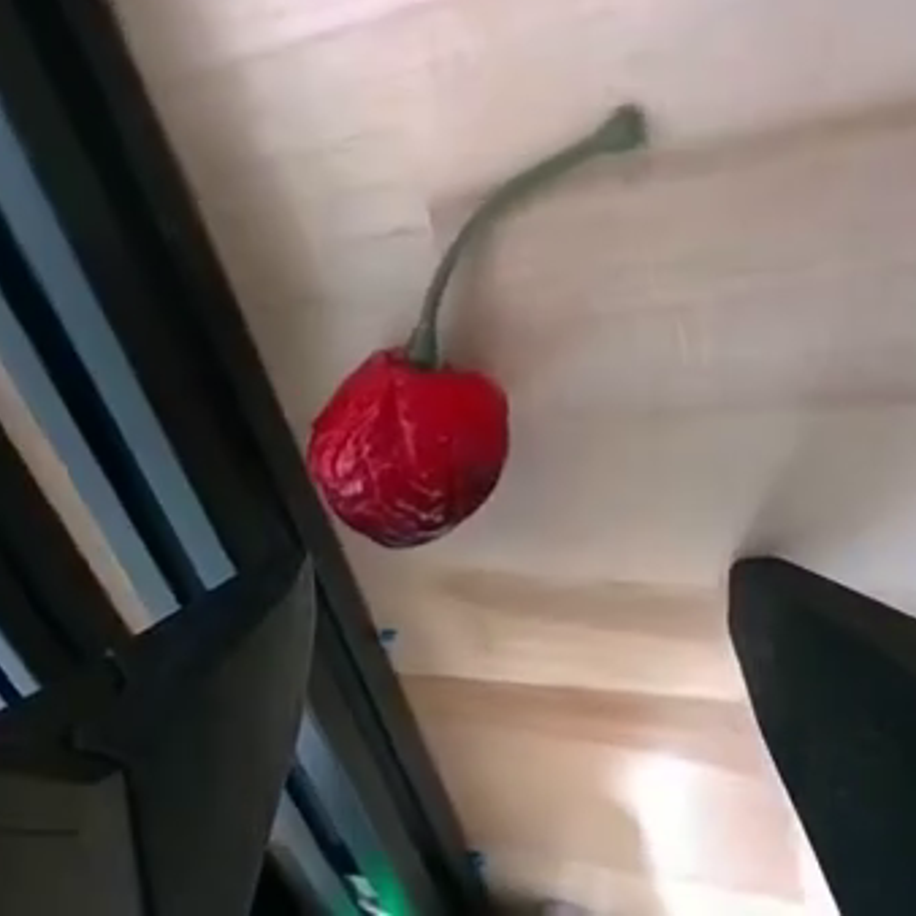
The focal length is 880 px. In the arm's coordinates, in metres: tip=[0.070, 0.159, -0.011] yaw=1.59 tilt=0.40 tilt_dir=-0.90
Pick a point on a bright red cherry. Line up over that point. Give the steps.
Bright red cherry: at (410, 448)
Where the gripper would land: (519, 549)
Gap right in the picture ≈ -0.011 m
Gap up in the picture ≈ 0.022 m
Picture right, in the arm's axes = (cos(yaw), sin(yaw)) = (cos(1.59), sin(1.59)) = (-0.019, 1.000)
Picture up, in the arm's axes = (-sin(yaw), cos(yaw)) = (-1.000, -0.019)
Move = gap right × picture right + gap up × picture up = -0.011 × (-0.019, 1.000) + 0.022 × (-1.000, -0.019) = (-0.022, -0.011) m
New position = tip + move = (0.070, 0.159) + (-0.022, -0.011) = (0.048, 0.148) m
Length of the move = √((-0.022)² + (-0.011)²) = 0.025 m
Lined up already (within 0.02 m)? 0.025 ≥ 0.02, so no
